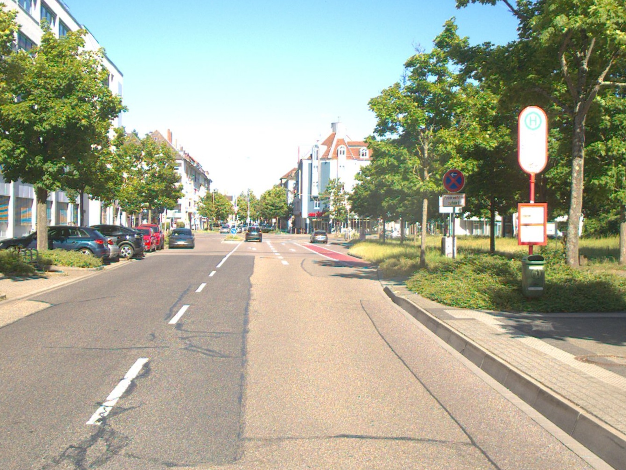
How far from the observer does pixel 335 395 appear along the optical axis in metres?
6.87

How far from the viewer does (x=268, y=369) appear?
8.05 metres

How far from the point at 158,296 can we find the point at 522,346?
29.7ft

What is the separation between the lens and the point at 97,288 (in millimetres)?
18436

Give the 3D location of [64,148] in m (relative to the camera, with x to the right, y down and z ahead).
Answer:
(-8.76, -2.88, 26.21)

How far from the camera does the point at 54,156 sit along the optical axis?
25.9 meters

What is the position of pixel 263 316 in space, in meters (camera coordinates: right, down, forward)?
(-0.85, 1.34, 12.95)

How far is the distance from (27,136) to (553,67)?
18472 mm

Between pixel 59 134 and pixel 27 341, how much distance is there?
1653 cm

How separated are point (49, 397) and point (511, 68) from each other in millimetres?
13649

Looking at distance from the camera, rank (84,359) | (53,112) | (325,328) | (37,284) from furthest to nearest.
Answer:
(53,112) > (37,284) > (325,328) > (84,359)

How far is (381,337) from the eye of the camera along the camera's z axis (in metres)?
10.9

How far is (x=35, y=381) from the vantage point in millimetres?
7207

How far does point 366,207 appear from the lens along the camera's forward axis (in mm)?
75265

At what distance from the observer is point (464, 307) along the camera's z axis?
1397cm

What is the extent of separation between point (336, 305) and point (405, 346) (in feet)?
15.9

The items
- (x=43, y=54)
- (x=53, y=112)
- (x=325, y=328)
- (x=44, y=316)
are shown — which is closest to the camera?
(x=325, y=328)

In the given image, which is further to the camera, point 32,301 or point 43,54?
point 43,54

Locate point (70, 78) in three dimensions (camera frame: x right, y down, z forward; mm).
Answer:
(-7906, -4851, 24276)

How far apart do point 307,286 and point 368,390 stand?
12609mm

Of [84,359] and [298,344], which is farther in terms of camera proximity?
[298,344]

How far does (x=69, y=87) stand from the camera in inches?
973

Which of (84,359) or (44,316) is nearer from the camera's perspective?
(84,359)
